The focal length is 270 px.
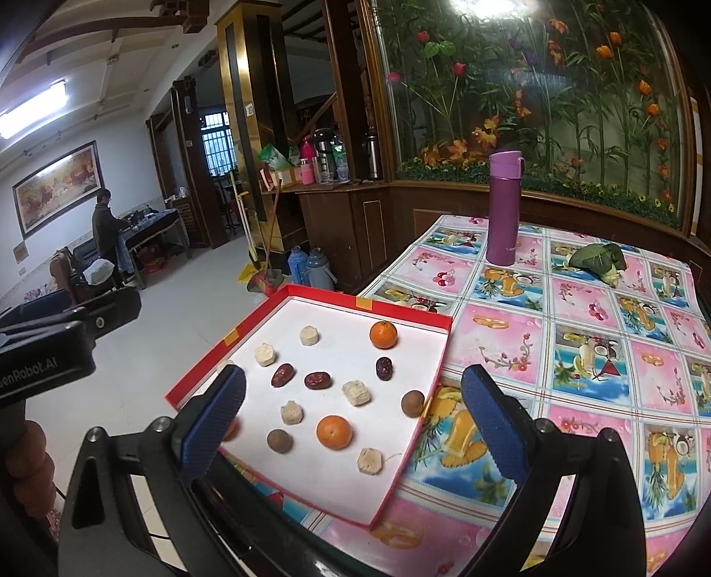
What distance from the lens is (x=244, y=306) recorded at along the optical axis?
1.99 metres

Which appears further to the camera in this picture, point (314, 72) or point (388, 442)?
point (314, 72)

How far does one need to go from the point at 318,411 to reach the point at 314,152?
1.89 meters

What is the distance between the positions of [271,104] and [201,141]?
180.9 cm

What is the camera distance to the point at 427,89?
3.654 ft

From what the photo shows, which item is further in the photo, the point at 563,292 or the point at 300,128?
the point at 300,128

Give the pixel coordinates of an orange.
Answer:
(232,429)

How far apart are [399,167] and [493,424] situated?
1598mm

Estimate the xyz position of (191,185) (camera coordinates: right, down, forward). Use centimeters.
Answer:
(-212.6, -142.1, 297.6)

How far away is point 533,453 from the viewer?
0.06 metres

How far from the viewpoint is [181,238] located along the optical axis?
3.17 m

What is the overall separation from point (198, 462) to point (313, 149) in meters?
2.02

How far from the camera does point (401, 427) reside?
237mm

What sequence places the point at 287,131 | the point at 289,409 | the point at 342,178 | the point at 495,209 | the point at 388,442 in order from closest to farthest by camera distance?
the point at 388,442 → the point at 289,409 → the point at 495,209 → the point at 342,178 → the point at 287,131

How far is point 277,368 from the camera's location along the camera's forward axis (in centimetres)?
31.3

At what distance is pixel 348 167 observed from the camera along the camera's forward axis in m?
1.57

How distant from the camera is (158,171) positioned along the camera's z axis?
3.50 m

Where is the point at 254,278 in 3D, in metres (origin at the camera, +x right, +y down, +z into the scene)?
(-0.810, -0.119, 2.171)
